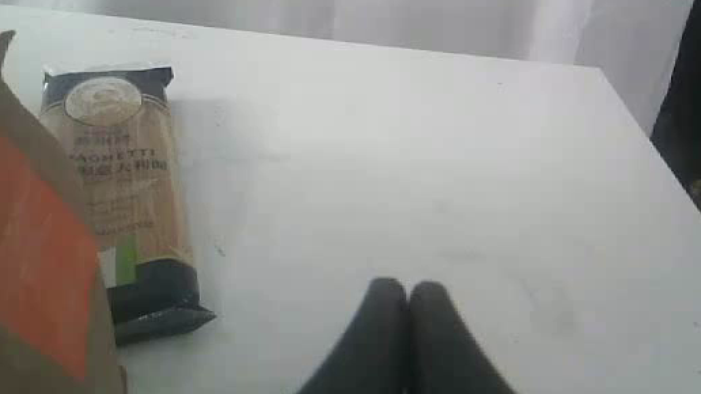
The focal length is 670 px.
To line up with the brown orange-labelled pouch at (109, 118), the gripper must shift left.
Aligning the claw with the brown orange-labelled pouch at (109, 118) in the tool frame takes 20.4 centimetres left and 7.0 centimetres down.
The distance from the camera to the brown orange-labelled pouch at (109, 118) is 46.9 centimetres.
